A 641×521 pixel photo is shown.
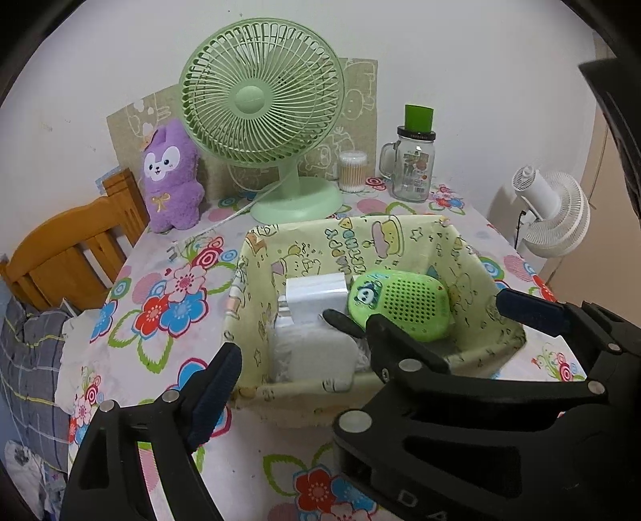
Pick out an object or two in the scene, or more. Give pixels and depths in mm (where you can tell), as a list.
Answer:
- green desk fan (261, 116): 239 mm
- glass jar mug (413, 160)
- wooden chair (72, 257)
- yellow cartoon-print box (401, 237): 233 mm
- cotton swab tub (353, 170): 453 mm
- purple plush (170, 176): 362 mm

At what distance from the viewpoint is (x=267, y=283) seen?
0.775ft

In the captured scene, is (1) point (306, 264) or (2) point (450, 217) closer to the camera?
(1) point (306, 264)

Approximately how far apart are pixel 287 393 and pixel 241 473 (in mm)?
125

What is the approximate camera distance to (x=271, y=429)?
182 millimetres

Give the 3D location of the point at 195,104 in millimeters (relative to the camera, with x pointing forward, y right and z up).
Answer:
(225, -164, 225)

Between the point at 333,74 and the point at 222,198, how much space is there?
38.0cm

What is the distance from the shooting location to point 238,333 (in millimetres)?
151

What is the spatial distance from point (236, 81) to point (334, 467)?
39.6 cm

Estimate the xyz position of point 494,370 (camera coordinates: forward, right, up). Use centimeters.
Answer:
(13.3, 11.9, -6.3)

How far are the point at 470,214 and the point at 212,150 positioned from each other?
47.1 cm

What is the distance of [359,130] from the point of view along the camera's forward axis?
0.466m

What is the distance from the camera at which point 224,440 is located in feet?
0.567

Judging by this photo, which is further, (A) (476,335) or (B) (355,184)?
(B) (355,184)

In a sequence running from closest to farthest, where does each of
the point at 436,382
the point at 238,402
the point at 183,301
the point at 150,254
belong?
1. the point at 436,382
2. the point at 238,402
3. the point at 183,301
4. the point at 150,254

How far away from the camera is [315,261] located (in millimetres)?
243

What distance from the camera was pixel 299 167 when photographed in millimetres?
507

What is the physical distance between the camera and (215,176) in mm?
475
